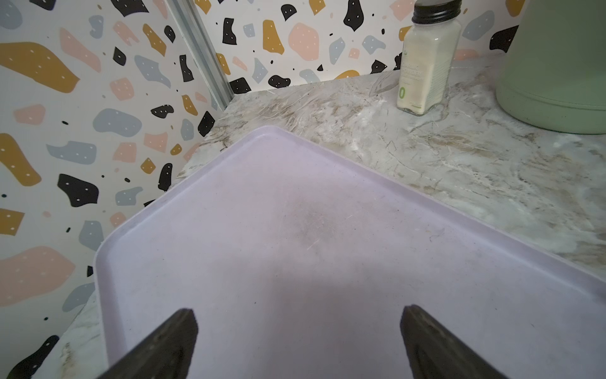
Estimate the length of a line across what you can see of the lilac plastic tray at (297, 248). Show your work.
Physical span ≈ 42.5 cm
Edge pixels: (97, 252), (544, 252)
Span in the image = 544 − 97 = 447 px
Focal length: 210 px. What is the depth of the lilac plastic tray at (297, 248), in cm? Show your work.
Distance from the camera = focal length × physical span / span in the image = 210 × 42.5 / 447 = 20.0 cm
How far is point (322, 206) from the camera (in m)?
0.222
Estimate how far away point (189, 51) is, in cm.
41.7
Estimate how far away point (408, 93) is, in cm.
26.8
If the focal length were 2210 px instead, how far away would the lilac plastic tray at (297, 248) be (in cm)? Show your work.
Distance from the camera = focal length × physical span / span in the image = 2210 × 42.5 / 447 = 210.1 cm
